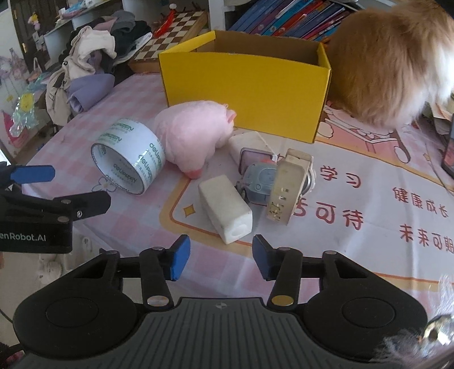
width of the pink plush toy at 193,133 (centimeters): 7.6
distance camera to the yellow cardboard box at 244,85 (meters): 0.251
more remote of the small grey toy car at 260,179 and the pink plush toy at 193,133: pink plush toy
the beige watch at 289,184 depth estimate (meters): 0.144
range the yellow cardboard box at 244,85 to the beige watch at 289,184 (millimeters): 171
